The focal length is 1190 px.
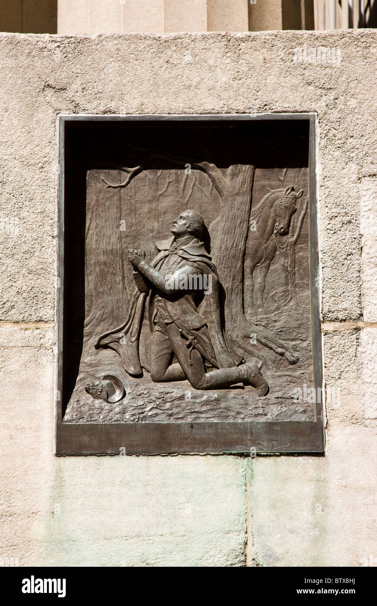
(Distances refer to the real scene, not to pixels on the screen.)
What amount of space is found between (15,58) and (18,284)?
1.61 meters

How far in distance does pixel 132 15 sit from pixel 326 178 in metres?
2.15

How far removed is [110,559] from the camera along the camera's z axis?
7945 mm

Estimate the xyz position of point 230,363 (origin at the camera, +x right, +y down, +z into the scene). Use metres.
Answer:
(0.30, 0.43, 8.41)

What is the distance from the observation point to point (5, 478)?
8.05m

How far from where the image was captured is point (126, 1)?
9.29 meters

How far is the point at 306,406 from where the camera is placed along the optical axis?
8.30m

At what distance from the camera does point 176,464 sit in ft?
26.5

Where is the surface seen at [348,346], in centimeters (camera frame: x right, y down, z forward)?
(111, 30, 823)

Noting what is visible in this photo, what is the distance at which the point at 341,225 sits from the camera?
8.35m

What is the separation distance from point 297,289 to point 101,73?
2.08m

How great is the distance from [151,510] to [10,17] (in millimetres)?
5735

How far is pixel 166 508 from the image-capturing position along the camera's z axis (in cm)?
802

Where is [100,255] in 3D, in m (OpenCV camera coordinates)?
(-0.64, -0.35, 8.61)

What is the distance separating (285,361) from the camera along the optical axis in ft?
27.8

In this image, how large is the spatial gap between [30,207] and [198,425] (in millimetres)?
1929

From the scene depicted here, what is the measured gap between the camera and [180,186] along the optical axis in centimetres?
869

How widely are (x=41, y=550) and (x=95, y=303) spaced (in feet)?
5.85
